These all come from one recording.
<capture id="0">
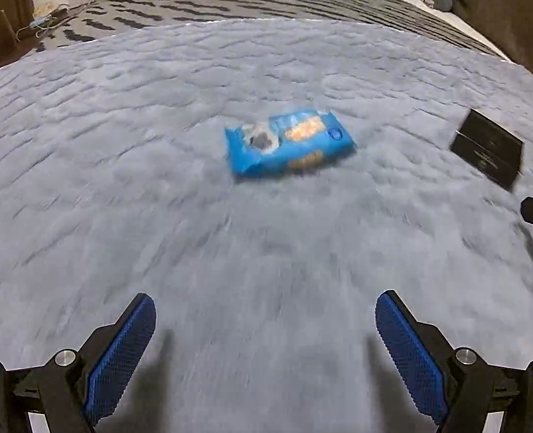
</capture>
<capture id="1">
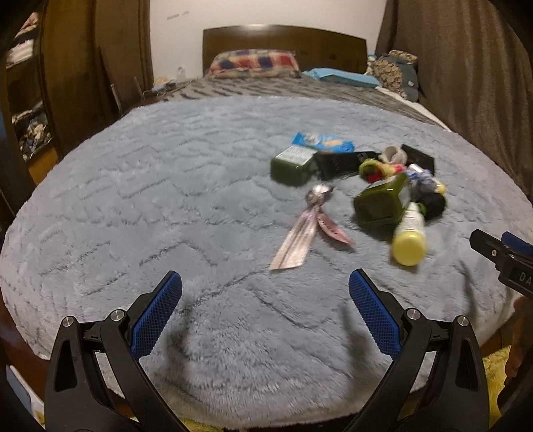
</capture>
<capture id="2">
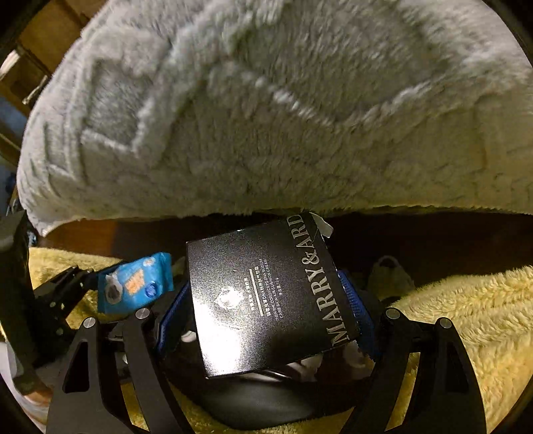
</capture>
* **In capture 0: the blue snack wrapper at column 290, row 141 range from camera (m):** 0.204
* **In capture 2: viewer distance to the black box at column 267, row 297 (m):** 0.087
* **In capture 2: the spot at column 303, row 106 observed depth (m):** 0.062
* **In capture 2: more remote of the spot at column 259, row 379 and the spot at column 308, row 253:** spot at column 259, row 379
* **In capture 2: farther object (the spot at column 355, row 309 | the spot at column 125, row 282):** spot at column 125, row 282
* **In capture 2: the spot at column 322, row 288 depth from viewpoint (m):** 0.084
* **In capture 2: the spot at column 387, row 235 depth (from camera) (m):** 0.389
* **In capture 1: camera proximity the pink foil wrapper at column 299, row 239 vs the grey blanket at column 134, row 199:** pink foil wrapper
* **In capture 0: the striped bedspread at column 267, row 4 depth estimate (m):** 0.641
